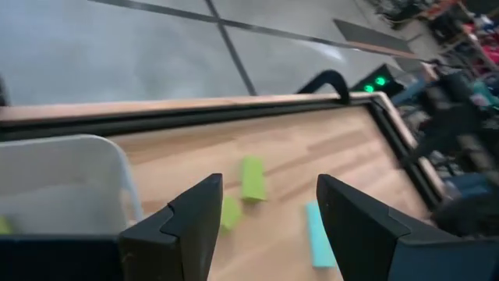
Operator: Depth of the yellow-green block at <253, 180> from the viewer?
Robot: 34.2 cm.
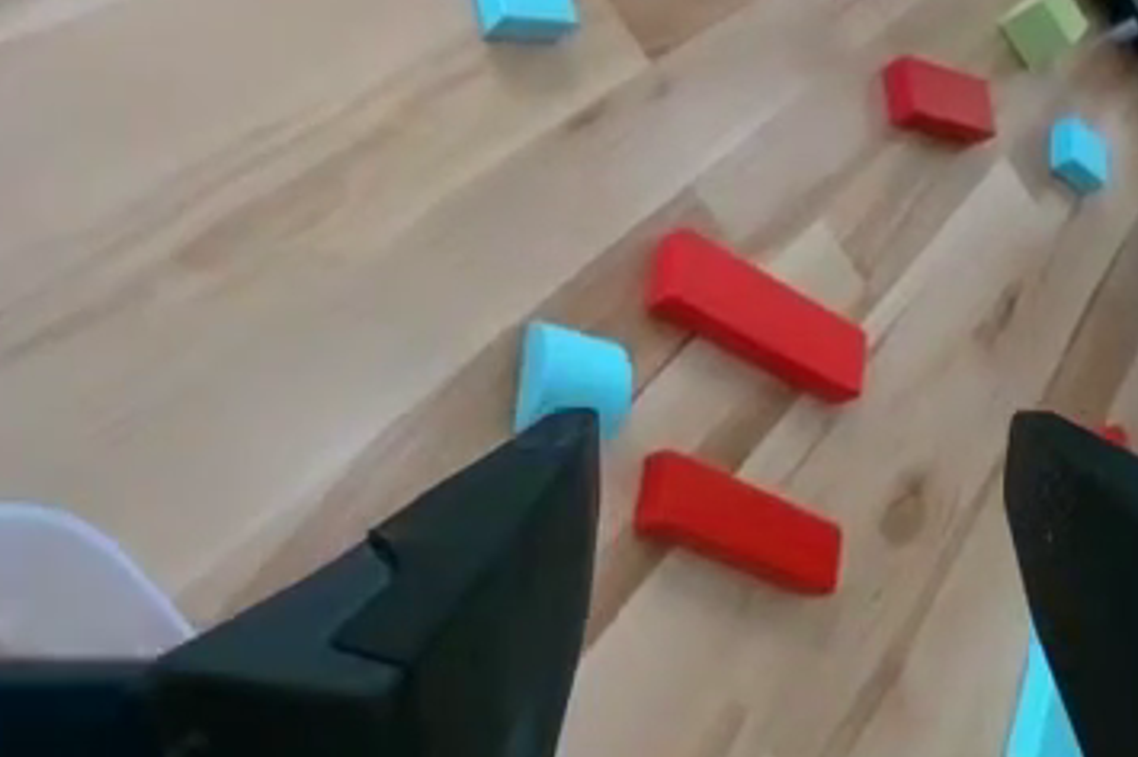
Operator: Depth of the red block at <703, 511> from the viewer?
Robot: 32.6 cm.
